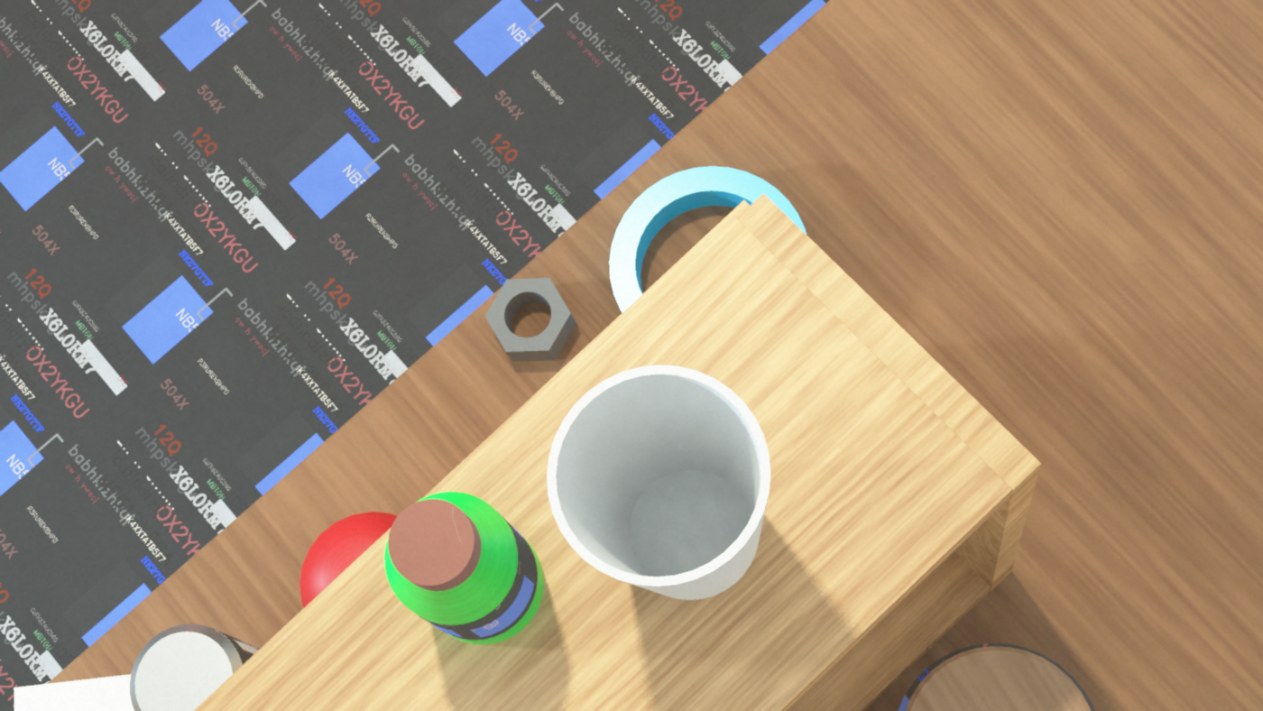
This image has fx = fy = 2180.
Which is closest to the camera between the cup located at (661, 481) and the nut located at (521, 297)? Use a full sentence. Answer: Looking at the cup located at (661, 481) and the nut located at (521, 297), the camera sits closer to the cup.
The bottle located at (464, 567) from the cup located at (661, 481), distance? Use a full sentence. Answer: Between the bottle located at (464, 567) and the cup located at (661, 481), the distance is 4.6 in.
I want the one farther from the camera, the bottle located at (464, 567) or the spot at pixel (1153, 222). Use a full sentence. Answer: Ranking the bottle located at (464, 567) and the spot at pixel (1153, 222) by depth, the farther comes out as the spot at pixel (1153, 222).
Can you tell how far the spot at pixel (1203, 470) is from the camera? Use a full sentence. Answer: In camera coordinates, the spot at pixel (1203, 470) has a depth of 42.2 in.
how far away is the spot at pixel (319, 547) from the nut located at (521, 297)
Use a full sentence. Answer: The nut located at (521, 297) and the spot at pixel (319, 547) sit about 6.6 in from each other.
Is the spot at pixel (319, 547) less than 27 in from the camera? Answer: no
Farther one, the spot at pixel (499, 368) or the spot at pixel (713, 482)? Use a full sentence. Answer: Comparing the spot at pixel (499, 368) with the spot at pixel (713, 482), the object at greater depth is the spot at pixel (499, 368).
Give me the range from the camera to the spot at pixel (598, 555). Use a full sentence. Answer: From the viewpoint of this photo, the spot at pixel (598, 555) is 29.0 in away.
